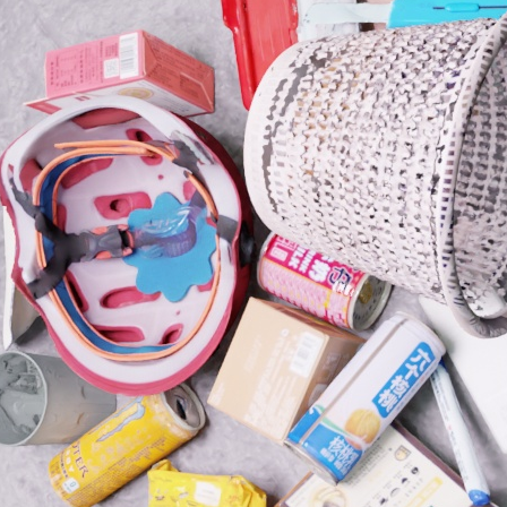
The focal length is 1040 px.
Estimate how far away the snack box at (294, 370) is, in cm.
83.6
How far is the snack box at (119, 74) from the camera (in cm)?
91.5
